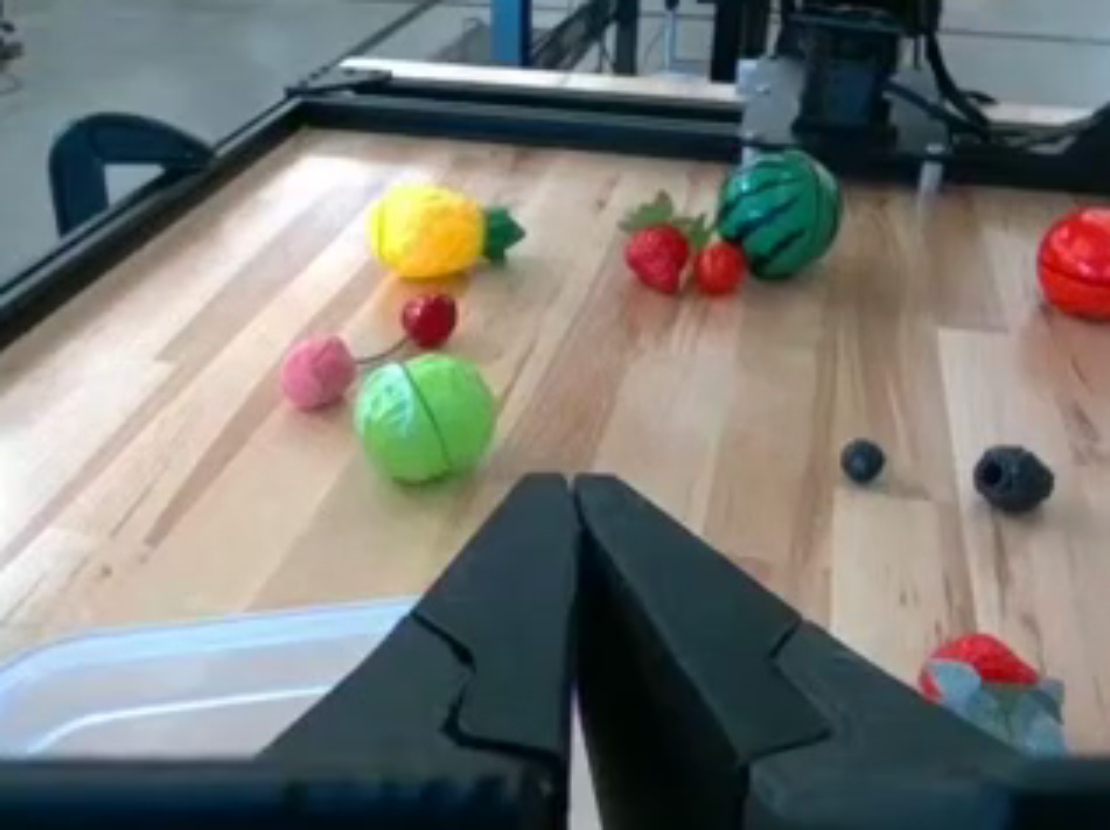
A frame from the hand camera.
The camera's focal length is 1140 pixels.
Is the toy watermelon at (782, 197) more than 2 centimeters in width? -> yes
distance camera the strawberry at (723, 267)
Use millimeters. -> 540 millimeters, roughly.
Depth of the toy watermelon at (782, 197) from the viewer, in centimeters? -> Roughly 54.4 centimeters from the viewpoint.
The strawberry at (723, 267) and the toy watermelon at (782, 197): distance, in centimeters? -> Looks like 4.5 centimeters.
